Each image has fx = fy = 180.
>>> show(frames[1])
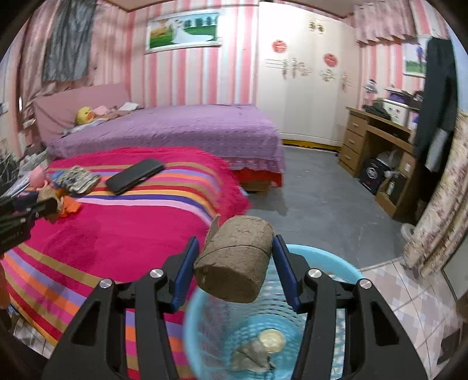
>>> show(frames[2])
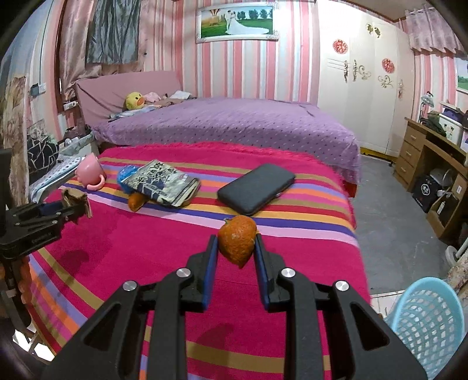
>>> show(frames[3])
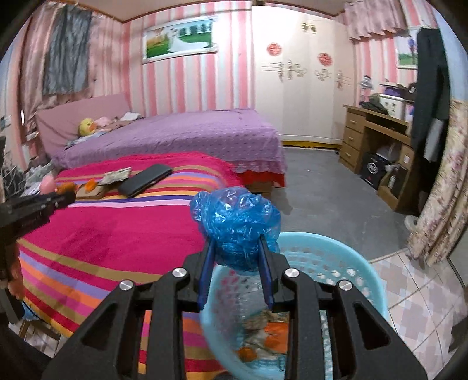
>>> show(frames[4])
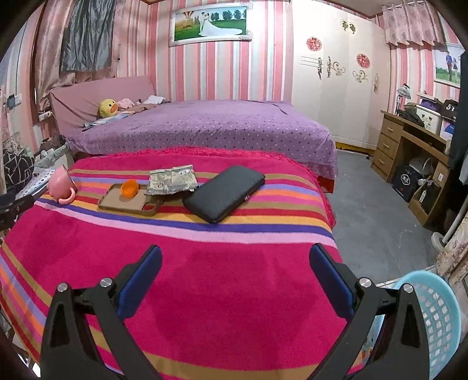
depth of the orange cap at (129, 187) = 0.32 m
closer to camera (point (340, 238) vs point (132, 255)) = Point (132, 255)
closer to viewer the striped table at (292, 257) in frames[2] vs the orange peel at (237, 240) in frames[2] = The orange peel
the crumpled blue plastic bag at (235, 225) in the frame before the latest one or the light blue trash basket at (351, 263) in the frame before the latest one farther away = The light blue trash basket
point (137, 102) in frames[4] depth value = 2.12 m
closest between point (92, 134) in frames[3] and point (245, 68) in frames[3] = Point (92, 134) in frames[3]
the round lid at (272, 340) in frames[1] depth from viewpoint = 0.28 m
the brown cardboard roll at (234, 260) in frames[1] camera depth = 0.10 m
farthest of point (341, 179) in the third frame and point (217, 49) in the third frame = Point (217, 49) in the third frame
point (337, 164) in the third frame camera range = 1.91 m
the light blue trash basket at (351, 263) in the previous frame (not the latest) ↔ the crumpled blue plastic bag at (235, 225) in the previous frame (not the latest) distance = 0.24 m
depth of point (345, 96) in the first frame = 1.98 m
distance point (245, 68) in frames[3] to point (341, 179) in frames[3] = 2.22 m
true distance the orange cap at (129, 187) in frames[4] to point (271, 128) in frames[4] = 0.80 m
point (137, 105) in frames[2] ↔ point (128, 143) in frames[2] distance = 0.79 m
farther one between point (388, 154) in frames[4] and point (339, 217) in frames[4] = Point (388, 154) in frames[4]
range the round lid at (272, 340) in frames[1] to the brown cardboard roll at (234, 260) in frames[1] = 0.34 m
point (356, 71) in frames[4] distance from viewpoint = 1.57 m
